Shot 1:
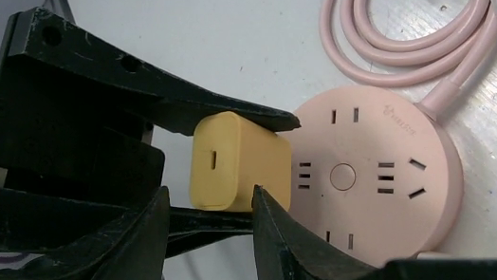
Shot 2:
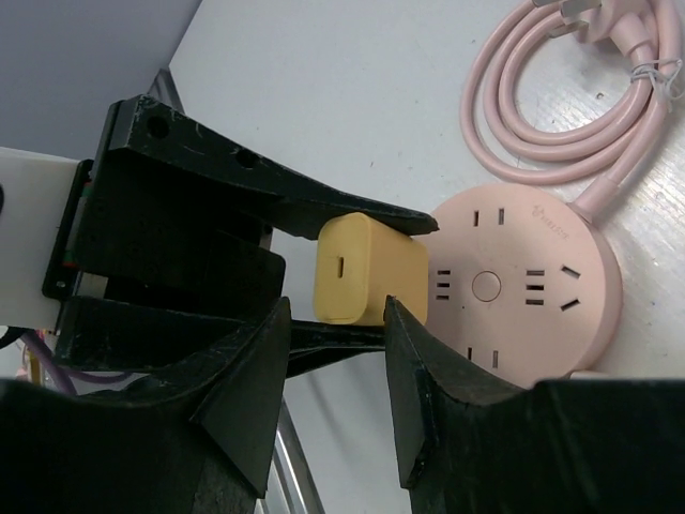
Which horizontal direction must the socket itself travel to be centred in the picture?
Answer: Left.
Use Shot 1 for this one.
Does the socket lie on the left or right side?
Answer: Right.
